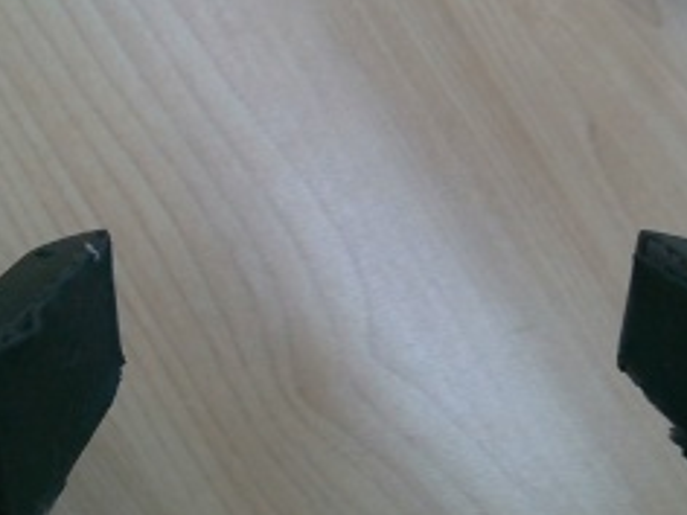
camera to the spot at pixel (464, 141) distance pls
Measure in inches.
The spot at pixel (464, 141) is at a depth of 8.3 in.
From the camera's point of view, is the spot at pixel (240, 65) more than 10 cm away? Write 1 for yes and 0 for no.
1
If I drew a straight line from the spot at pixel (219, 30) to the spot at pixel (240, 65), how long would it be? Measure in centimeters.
The spot at pixel (240, 65) lies at a distance from the spot at pixel (219, 30) of about 1.4 cm.
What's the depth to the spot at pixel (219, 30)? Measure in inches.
From the lens, the spot at pixel (219, 30) is about 7.9 in away.
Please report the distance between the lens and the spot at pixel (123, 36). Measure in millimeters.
The distance from the camera to the spot at pixel (123, 36) is 194 mm.
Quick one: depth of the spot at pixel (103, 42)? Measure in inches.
The spot at pixel (103, 42) is at a depth of 7.6 in.
